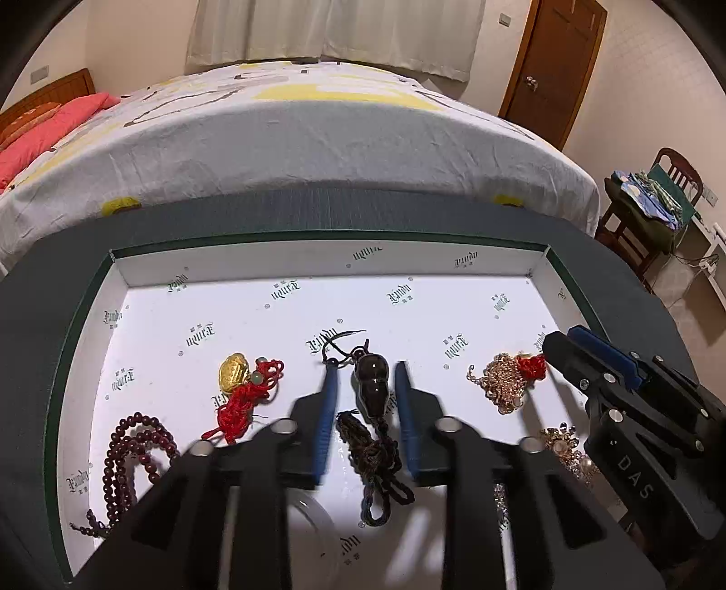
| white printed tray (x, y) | <317, 266> |
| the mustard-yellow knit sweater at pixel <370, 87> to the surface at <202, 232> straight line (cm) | No mustard-yellow knit sweater in view. |
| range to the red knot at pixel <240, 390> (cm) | 11.4 |
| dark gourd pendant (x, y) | <372, 386> |
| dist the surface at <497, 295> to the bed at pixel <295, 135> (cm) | 26.9 |
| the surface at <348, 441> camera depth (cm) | 11.5 |
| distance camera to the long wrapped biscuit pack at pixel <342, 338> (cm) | No long wrapped biscuit pack in view. |
